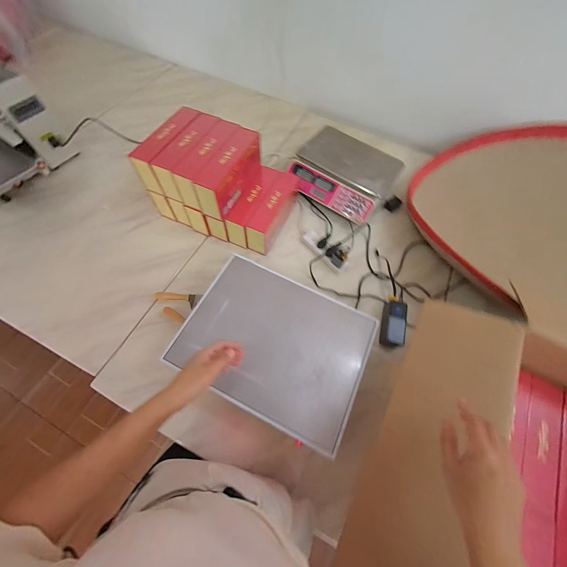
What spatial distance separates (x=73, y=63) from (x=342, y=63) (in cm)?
124.1

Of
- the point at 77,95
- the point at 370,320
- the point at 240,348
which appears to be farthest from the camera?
the point at 77,95

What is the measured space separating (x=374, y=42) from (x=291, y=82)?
0.371 m

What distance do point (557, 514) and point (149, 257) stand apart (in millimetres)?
1151

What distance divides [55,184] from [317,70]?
1.187 m

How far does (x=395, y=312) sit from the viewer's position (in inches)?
28.08

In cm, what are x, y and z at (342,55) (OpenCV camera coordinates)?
(25.9, -99.9, 108.6)

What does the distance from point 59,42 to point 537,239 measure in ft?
7.587

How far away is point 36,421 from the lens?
1241 mm

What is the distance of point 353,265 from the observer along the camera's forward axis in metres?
0.830

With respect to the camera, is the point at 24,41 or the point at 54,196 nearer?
the point at 54,196

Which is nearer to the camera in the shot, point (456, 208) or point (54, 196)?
point (54, 196)

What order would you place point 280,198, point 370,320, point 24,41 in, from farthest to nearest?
point 24,41, point 280,198, point 370,320

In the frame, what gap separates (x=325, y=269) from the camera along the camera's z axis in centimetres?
78.9

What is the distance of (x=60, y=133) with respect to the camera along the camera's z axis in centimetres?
89.9

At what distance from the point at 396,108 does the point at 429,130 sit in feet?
0.595

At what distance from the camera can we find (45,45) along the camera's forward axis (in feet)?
3.946

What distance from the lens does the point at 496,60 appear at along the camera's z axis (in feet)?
3.141

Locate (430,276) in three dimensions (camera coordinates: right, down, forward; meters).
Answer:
(0.479, -0.022, 0.806)

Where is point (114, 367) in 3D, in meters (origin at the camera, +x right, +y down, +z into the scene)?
(-0.451, 0.225, 0.662)

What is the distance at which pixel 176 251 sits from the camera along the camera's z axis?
0.825m

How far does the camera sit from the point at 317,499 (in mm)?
532

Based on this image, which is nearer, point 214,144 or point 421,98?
point 214,144
